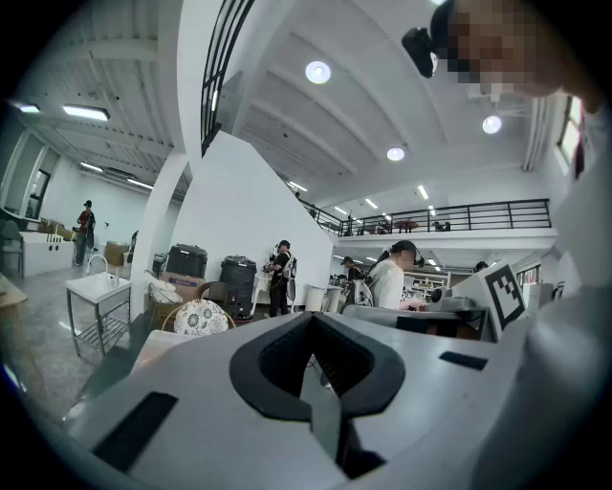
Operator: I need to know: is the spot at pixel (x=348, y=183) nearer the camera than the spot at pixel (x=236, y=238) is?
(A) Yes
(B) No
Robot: (B) No
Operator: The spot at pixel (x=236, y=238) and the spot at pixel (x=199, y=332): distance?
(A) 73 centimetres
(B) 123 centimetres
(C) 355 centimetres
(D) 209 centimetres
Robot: (D) 209 centimetres
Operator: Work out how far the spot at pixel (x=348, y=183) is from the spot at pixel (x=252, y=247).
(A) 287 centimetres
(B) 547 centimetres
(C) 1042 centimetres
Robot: (B) 547 centimetres
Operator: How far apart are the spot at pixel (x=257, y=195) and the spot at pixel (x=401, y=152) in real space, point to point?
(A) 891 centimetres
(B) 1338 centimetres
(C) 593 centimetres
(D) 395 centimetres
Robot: (D) 395 centimetres
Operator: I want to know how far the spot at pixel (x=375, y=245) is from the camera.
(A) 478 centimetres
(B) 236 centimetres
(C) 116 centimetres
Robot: (A) 478 centimetres
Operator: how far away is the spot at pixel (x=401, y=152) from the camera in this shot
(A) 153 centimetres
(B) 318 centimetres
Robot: (B) 318 centimetres
